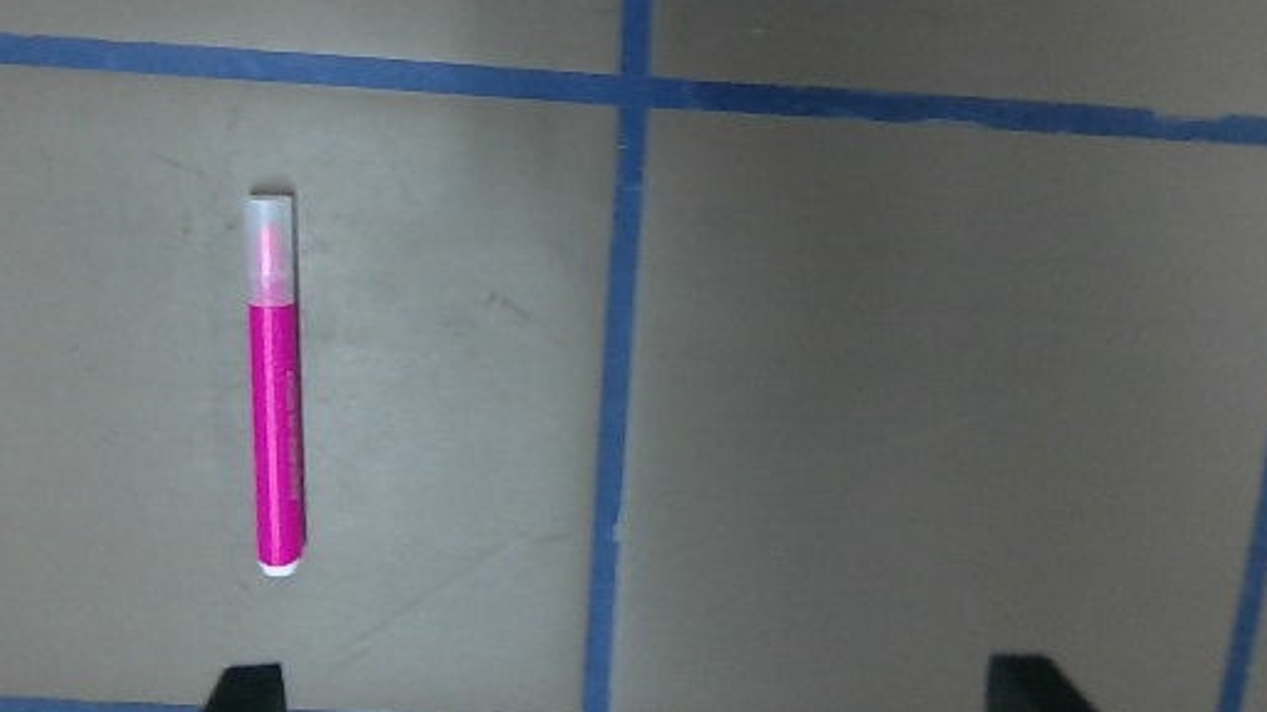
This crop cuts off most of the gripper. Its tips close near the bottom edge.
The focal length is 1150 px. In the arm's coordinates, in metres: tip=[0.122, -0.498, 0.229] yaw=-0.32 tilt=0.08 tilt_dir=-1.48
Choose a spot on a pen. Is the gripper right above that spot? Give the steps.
Pen: at (277, 381)
Going straight down, the gripper lands at: (558, 312)
Offset right in the image ≈ -0.097 m
Offset up in the image ≈ -0.021 m
Image right, in the arm's axes = (cos(yaw), sin(yaw)) = (cos(-0.32), sin(-0.32)) = (0.949, -0.315)
Image up, in the arm's axes = (-sin(yaw), cos(yaw)) = (0.315, 0.949)
Move = offset right * image right + offset up * image up = -0.097 * (0.949, -0.315) + (-0.021) * (0.315, 0.949) = (-0.099, 0.011) m
New position = tip + move = (0.122, -0.498) + (-0.099, 0.011) = (0.023, -0.487) m
Length of the move = sqrt((-0.099)^2 + 0.011^2) = 0.100 m
Lined up (within 0.02 m)? 0.100 >= 0.02, so no
